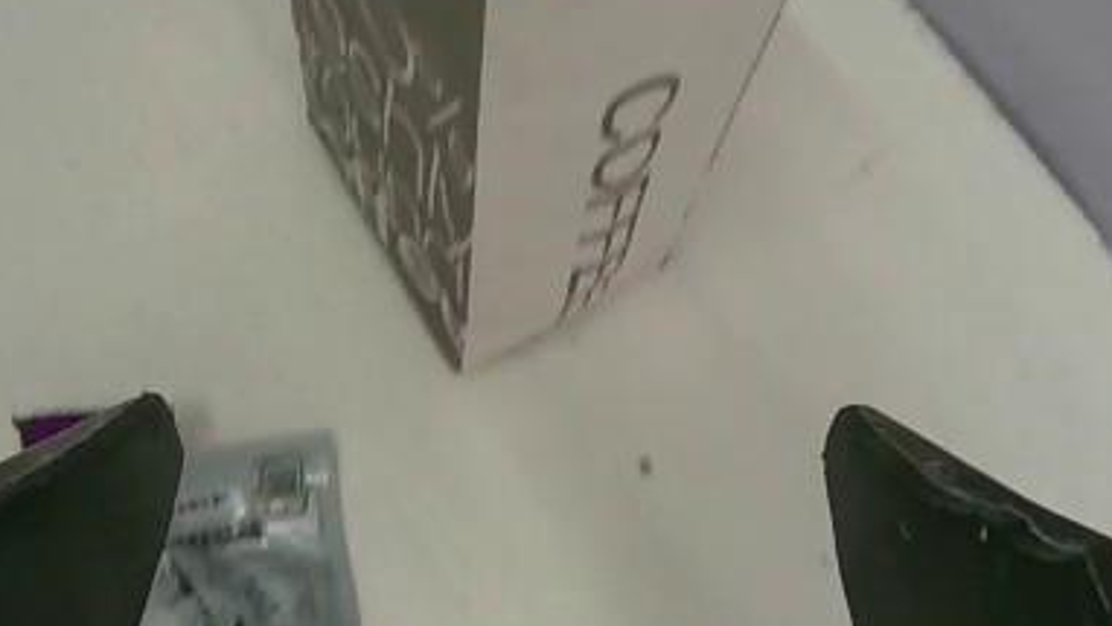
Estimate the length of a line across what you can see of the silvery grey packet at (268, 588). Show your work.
Actual span ≈ 6.0 cm
Endpoints: (172, 602), (350, 577)
Span in pixels = sqrt((350 - 172)^2 + (602 - 577)^2) = 180 px
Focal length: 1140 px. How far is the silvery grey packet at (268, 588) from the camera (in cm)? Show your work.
Distance = focal length * actual span / span in pixels = 1140 * 6.0 / 180 = 38.0 cm
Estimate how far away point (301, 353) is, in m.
0.427
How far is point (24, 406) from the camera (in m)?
0.410
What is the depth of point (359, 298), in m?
0.437
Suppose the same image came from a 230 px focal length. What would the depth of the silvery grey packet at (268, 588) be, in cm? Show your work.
Distance = focal length * actual span / span in pixels = 230 * 6.0 / 180 = 7.7 cm
